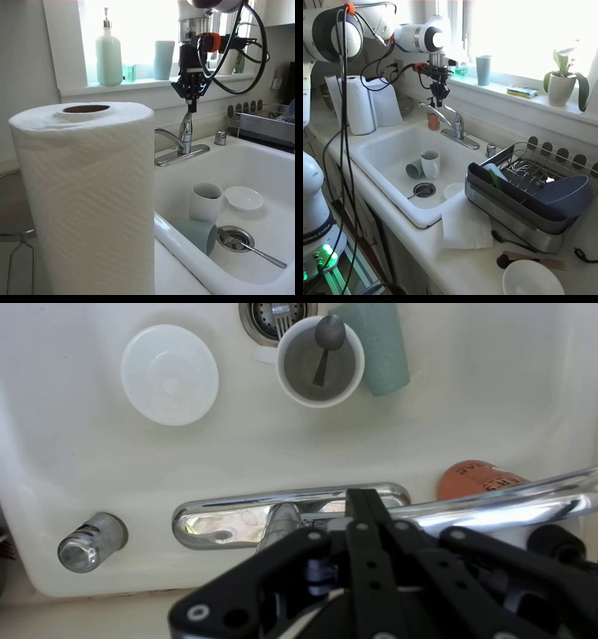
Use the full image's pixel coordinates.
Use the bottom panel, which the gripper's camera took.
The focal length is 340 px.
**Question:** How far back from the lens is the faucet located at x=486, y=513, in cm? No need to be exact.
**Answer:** It's roughly 23 centimetres from the lens.

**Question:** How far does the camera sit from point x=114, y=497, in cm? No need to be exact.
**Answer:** I'd say 38 centimetres.

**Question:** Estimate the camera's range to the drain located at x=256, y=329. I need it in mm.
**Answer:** About 511 millimetres from the camera.

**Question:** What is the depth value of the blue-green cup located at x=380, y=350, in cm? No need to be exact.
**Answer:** The blue-green cup located at x=380, y=350 sits about 44 centimetres away.

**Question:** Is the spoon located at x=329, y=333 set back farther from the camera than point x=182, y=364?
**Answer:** no

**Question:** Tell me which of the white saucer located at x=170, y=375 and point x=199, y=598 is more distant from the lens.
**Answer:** Looks like the white saucer located at x=170, y=375.

